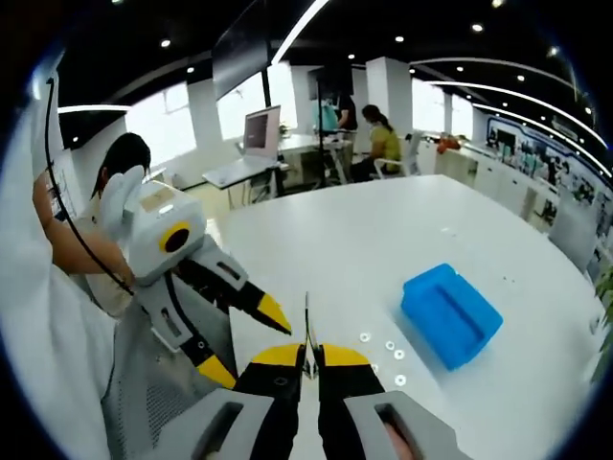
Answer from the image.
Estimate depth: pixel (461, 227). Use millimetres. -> Estimated at 504 millimetres.
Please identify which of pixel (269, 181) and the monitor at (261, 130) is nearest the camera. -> The monitor at (261, 130) sits closer.
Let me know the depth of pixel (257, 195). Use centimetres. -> 228.0 centimetres or so.
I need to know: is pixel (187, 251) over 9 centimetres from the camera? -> Yep
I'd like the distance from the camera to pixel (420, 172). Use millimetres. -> Estimated at 1947 millimetres.
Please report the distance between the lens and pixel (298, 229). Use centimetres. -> About 55.4 centimetres from the camera.
